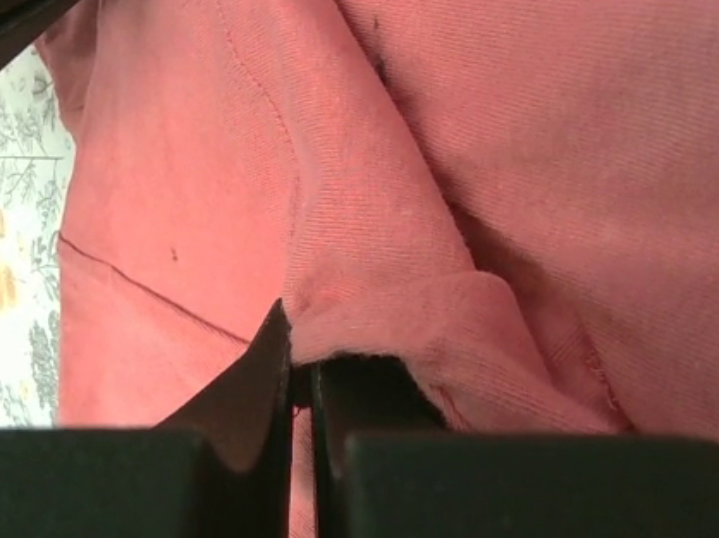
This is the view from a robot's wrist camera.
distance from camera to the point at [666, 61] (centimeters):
8.7
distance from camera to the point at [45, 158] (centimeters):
30.9
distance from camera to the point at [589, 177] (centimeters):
9.9
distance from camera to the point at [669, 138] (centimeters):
8.9
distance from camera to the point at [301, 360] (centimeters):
10.8
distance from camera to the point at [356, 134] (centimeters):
11.5
